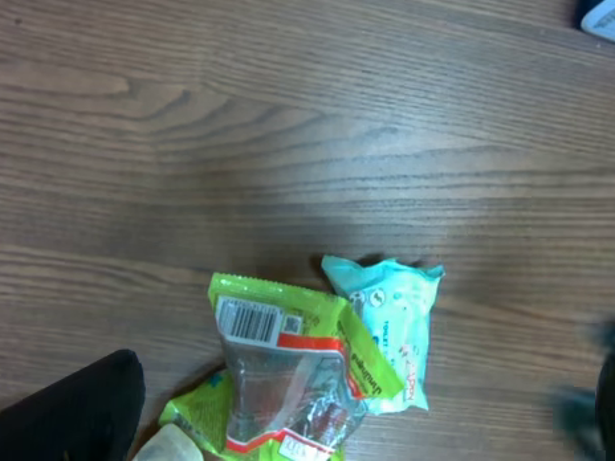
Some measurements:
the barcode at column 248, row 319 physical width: 23 millimetres
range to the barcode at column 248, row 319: 244 millimetres
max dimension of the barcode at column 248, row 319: 35 millimetres
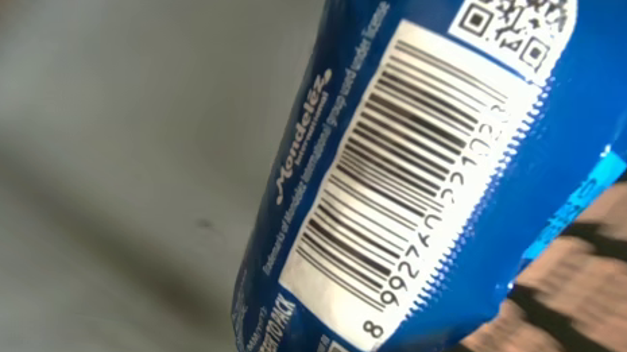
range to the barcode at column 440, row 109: 51 millimetres
